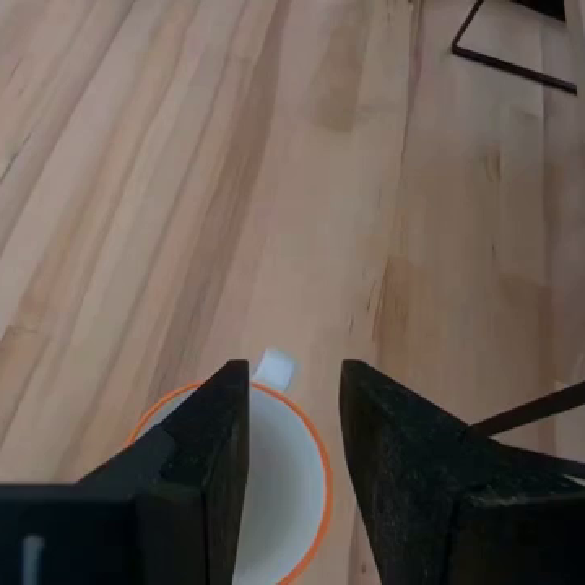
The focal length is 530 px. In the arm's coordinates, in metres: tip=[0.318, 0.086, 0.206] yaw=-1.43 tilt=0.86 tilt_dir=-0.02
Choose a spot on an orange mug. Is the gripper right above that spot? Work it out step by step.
Orange mug: pixel (299, 486)
Where the gripper would land: (204, 513)
Gap right in the picture ≈ 0.029 m
Gap up in the picture ≈ 0.000 m
Picture right, in the arm's axes = (cos(yaw), sin(yaw)) = (cos(-1.43), sin(-1.43)) = (0.140, -0.990)
Picture up, in the arm's axes = (-sin(yaw), cos(yaw)) = (0.990, 0.140)
Move = gap right × picture right + gap up × picture up = 0.029 × (0.140, -0.990) + 0.000 × (0.990, 0.140) = (0.004, -0.029) m
New position = tip + move = (0.318, 0.086) + (0.004, -0.029) = (0.322, 0.057) m
Length of the move = √(0.004² + (-0.029)²) = 0.029 m
Lined up (within 0.02 m)? 0.029 ≥ 0.02, so no
